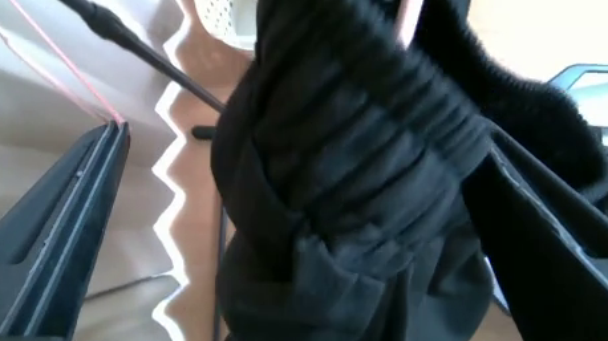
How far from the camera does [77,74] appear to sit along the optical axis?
89.3 cm

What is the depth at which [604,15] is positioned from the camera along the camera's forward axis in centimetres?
114.5

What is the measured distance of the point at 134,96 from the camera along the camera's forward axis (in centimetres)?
116.7

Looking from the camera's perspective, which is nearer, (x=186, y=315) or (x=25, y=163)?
(x=25, y=163)

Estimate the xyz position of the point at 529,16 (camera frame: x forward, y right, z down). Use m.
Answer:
(1.206, 0.587, -0.408)

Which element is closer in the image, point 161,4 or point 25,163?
point 25,163

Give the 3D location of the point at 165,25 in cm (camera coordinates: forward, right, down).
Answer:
(128.9, -42.8, -44.7)

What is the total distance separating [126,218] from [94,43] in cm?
44.8

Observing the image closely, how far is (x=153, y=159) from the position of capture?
1271mm

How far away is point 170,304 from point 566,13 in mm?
1350

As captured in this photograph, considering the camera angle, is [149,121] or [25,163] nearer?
[25,163]

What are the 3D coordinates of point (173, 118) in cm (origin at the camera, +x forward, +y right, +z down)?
(135.4, -41.9, -16.7)

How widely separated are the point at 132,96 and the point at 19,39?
0.420 meters

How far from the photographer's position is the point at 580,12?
1.173 m

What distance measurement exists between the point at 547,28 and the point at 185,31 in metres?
1.032

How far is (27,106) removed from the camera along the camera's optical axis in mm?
734

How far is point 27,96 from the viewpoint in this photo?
0.721m

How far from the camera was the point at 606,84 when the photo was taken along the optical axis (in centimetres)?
96.9

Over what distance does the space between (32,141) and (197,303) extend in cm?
71.1

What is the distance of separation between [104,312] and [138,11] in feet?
2.581

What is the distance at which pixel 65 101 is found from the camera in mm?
820
